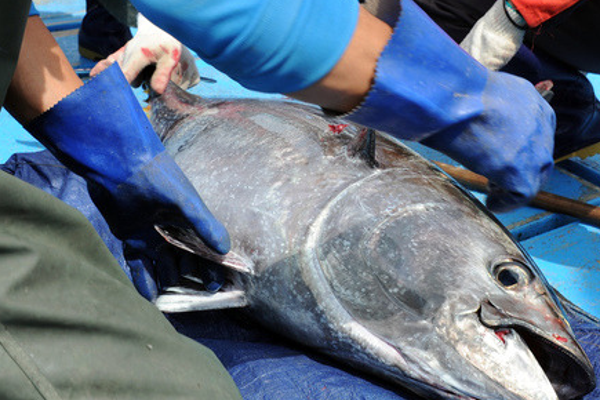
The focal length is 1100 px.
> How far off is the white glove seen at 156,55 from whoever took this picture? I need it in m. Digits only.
1.64
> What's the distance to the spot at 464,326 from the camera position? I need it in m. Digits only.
1.23
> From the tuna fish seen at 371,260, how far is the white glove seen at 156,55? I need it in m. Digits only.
0.55
